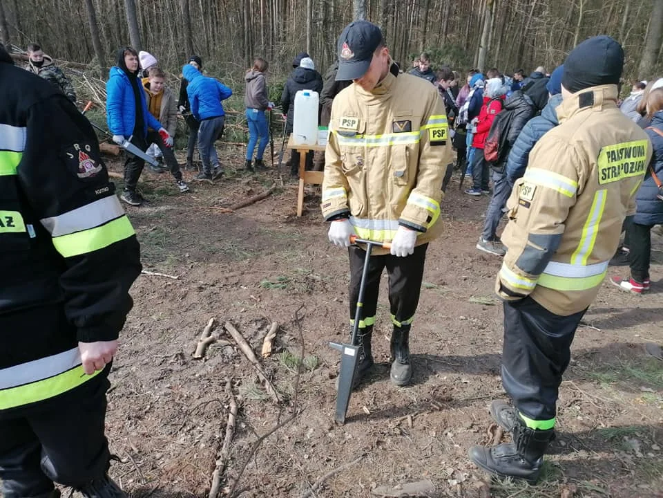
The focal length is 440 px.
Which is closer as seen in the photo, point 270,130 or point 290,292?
point 290,292

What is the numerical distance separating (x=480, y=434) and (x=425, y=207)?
1.42 m

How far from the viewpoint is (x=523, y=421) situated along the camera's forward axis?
224 cm

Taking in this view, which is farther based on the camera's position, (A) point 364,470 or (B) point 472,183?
(B) point 472,183

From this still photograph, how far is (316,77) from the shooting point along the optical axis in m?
8.09

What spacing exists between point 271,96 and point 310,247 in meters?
8.47

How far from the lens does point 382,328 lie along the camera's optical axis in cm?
371

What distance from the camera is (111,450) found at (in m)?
2.45

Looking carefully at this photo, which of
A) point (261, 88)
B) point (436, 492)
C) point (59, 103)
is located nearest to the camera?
point (59, 103)

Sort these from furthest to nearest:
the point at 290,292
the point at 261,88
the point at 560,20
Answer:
the point at 560,20 → the point at 261,88 → the point at 290,292

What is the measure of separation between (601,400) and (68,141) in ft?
11.1

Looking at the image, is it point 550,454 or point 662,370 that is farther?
point 662,370

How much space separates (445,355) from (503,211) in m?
2.51

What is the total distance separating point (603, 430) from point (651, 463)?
275 mm

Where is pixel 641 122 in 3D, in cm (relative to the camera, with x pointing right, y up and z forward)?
(328, 133, 467)

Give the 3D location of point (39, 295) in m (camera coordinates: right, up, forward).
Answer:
(-0.91, -0.15, 1.38)

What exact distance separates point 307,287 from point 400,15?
17293 millimetres

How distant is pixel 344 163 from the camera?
2.62 m

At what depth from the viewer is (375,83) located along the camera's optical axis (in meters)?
2.35

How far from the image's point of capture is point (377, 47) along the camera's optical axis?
2277 mm

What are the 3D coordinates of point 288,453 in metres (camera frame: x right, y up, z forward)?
(-0.24, -1.15, 2.49)

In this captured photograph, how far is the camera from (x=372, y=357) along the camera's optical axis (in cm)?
320

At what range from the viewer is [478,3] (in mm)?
20281
